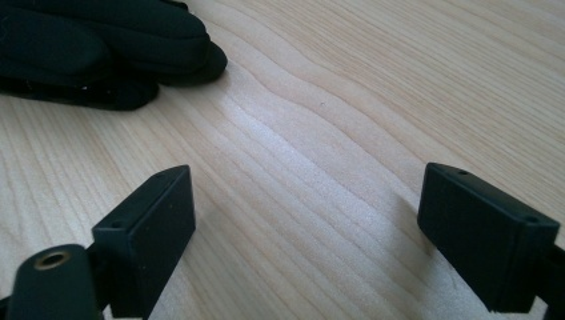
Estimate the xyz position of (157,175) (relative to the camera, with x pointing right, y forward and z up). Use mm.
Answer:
(-34, 80, -4)

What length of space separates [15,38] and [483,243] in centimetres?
15.3

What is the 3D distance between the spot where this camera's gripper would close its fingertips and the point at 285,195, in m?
0.011

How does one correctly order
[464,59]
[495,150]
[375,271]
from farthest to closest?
[464,59] → [495,150] → [375,271]

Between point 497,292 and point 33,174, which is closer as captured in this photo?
point 497,292

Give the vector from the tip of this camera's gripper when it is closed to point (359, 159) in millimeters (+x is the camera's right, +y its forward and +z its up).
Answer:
(22, 2, 7)

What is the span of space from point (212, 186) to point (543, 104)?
0.147 metres

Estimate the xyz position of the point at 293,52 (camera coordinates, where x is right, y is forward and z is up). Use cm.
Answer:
(0.6, 14.3, 5.3)

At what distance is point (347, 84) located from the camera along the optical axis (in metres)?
0.133

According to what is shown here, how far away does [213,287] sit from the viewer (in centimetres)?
9.2

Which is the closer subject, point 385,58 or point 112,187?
point 112,187

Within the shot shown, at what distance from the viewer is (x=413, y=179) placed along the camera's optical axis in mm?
110

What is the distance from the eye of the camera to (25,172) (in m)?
0.110

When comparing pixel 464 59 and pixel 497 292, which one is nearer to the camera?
pixel 497 292

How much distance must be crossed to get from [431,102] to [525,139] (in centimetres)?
4.0

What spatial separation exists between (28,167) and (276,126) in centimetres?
9.8

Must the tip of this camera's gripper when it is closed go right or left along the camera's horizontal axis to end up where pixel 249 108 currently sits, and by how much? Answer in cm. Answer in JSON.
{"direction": "left", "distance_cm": 2.3}

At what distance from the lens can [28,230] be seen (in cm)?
10.0

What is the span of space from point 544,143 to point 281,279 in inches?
4.71

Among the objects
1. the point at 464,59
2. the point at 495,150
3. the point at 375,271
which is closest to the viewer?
the point at 375,271

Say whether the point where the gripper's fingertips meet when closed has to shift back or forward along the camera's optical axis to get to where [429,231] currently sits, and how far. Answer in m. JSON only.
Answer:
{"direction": "back", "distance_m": 0.023}

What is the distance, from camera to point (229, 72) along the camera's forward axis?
5.35 inches

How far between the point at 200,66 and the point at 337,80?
6.1 cm

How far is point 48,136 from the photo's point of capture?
11.8cm

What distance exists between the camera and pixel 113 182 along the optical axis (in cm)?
10.8

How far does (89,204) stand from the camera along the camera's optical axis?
104mm

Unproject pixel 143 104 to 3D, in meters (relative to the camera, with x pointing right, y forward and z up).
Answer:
(-0.060, 0.125, 0.024)
